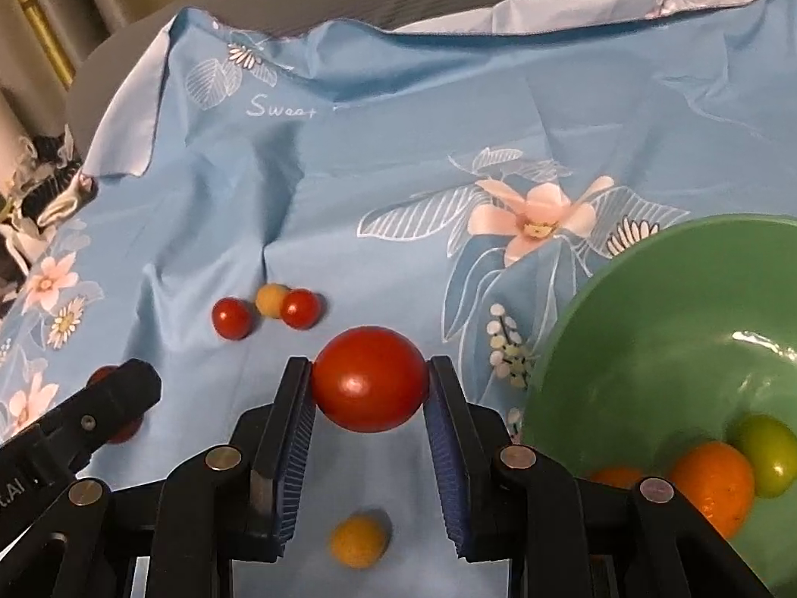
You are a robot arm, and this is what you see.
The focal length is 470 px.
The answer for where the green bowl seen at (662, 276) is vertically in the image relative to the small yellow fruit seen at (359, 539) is up.
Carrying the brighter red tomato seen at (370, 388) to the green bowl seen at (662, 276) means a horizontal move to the right in the frame.
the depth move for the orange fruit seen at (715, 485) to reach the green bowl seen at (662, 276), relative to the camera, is farther
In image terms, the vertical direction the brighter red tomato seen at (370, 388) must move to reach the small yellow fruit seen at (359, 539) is down.
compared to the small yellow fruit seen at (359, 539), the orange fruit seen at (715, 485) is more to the right in this shot.
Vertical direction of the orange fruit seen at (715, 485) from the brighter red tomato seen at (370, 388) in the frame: down
